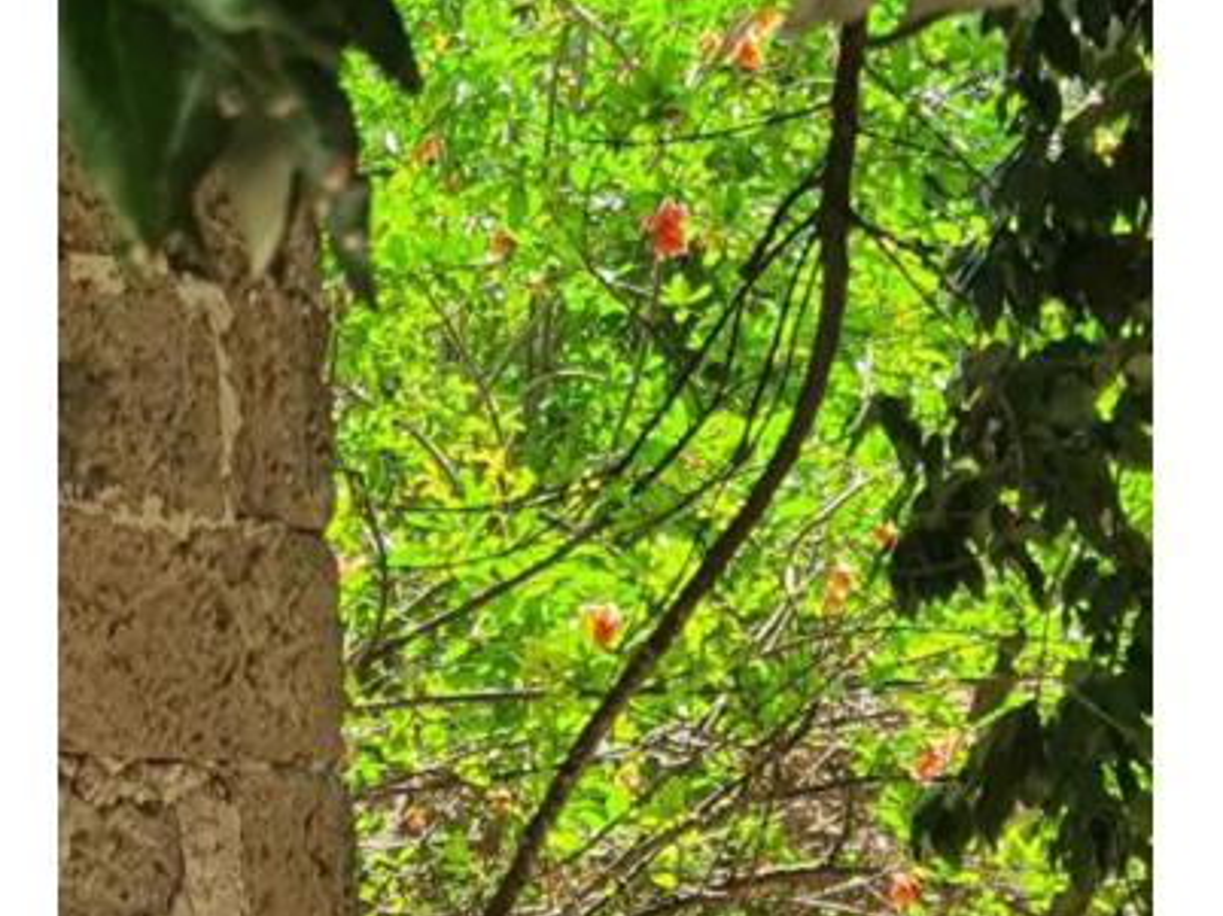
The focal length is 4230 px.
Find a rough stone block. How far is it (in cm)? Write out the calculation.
Position in the image: (196, 643)
Edges: (62, 616), (339, 671)
Span in pixels = √((339 - 62)² + (671 - 616)²) = 282 px
Real span ≈ 29.0 cm
Depth = focal length · real span / span in pixels = 4230 · 29.0 / 282 = 435.0 cm
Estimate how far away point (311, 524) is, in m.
4.522
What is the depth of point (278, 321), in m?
4.512
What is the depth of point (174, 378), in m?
4.388
